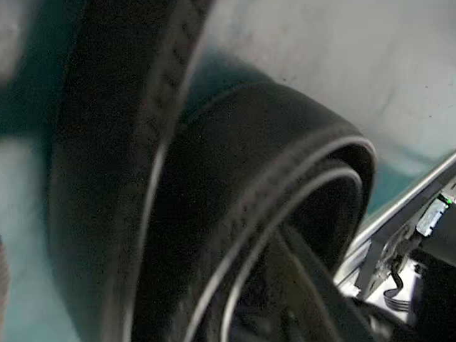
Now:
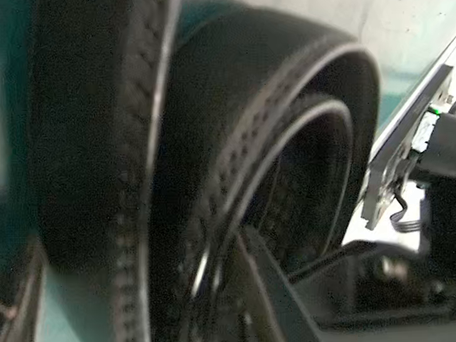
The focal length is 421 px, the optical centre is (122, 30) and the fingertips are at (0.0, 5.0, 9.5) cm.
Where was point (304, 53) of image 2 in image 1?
[316, 135]
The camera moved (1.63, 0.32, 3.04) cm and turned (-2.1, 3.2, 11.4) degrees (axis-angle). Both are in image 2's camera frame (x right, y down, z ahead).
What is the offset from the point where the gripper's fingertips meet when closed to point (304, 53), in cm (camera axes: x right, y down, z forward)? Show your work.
Same point in image 1: (316, 135)
Lens distortion: small, but non-square pixels can throw off triangulation
Depth by eye ~ 10.1 cm
Right of the camera = (x - centre x) * depth / focal length = (304 - 122) * 10.1 / 421 = 4.4 cm
Down from the camera = (y - centre y) * depth / focal length = (53 - 30) * 10.1 / 421 = 0.6 cm
From the fingertips = (right, down, depth) - fingertips = (4.4, 0.6, 10.1) - (0.0, 5.0, 9.5) = (4.4, -4.4, 0.6) cm
Between the fingers? no
